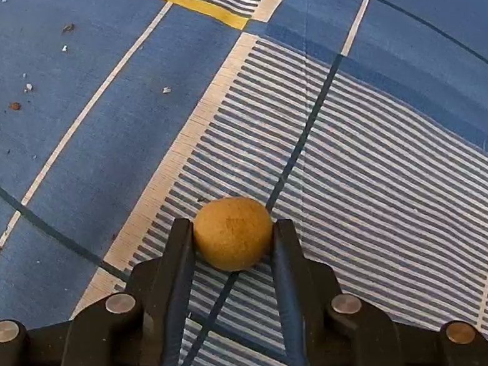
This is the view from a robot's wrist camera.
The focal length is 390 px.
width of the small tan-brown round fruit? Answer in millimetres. 23 mm
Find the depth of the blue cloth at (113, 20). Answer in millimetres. 158 mm
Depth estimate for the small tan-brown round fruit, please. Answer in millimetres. 110 mm
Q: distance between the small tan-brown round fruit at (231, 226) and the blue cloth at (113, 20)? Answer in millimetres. 104 mm
